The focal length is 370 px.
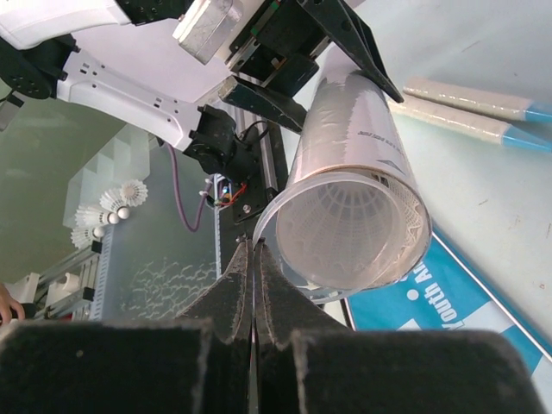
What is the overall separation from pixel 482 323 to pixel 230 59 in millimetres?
337

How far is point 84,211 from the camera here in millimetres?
893

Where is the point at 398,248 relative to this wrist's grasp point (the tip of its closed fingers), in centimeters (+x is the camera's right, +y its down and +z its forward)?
(5.9, 0.0, 0.5)

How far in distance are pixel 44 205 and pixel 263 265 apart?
6.705 ft

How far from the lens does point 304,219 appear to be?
158mm

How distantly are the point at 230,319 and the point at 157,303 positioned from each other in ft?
2.17

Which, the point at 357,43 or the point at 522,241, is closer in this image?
the point at 357,43

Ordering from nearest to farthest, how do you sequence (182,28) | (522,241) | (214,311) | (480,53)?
(214,311), (182,28), (522,241), (480,53)

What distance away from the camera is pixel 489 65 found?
0.49 metres

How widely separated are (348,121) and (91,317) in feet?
2.63

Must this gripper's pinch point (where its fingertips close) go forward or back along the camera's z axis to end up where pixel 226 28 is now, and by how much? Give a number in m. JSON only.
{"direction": "forward", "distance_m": 0.089}

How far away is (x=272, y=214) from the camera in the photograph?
0.15 m

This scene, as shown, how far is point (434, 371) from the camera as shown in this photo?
0.105 feet

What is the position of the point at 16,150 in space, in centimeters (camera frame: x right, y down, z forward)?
(-116.1, -25.3, 159.6)

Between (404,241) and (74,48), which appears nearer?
(404,241)

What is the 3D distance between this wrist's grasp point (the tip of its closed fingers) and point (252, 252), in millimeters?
16

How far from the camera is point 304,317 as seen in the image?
7.8cm

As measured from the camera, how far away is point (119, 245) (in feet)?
2.78

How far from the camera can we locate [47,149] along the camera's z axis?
5.419 ft

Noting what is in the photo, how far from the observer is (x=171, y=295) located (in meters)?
0.67

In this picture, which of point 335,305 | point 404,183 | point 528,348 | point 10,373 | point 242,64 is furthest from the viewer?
point 335,305

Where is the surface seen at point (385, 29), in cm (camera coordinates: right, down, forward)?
(18.5, -30.1, 63.6)

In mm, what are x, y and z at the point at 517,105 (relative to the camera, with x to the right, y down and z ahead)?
(271, -114, 429)

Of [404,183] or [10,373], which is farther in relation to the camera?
[404,183]

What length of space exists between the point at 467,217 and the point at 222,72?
646 mm

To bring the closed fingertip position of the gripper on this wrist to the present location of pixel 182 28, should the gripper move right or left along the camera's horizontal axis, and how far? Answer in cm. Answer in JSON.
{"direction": "left", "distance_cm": 5.1}

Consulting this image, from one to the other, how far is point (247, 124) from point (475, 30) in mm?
415
